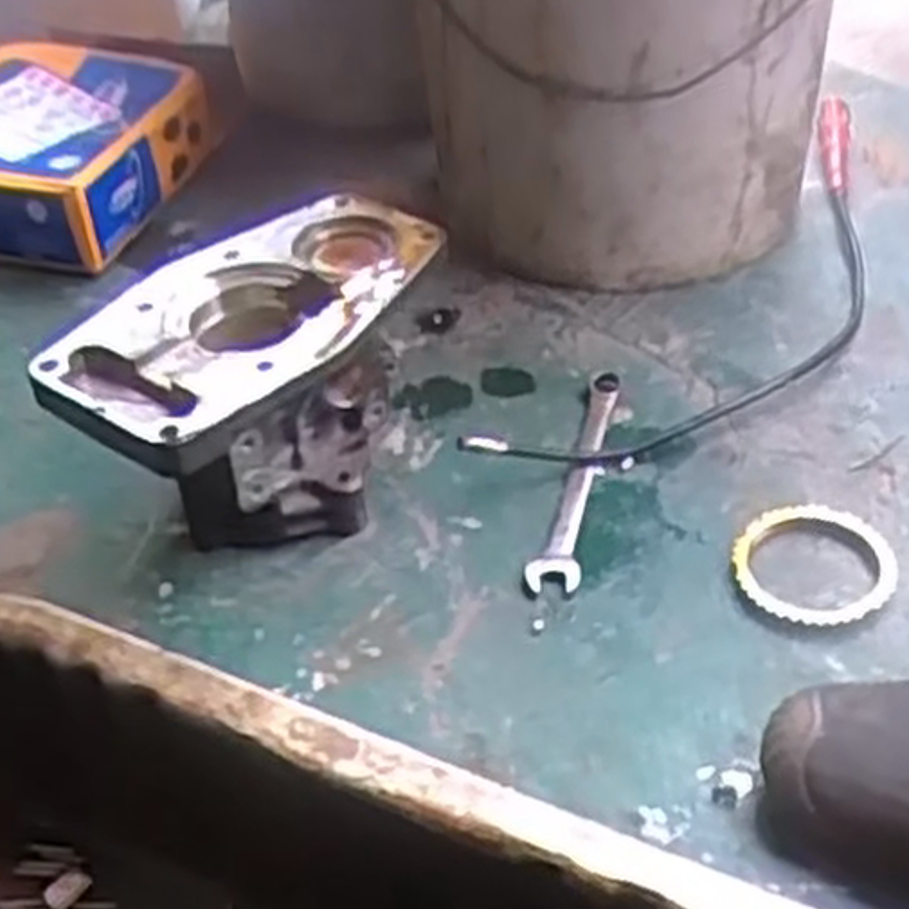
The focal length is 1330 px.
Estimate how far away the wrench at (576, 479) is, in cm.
71.7
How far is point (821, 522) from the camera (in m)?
0.655
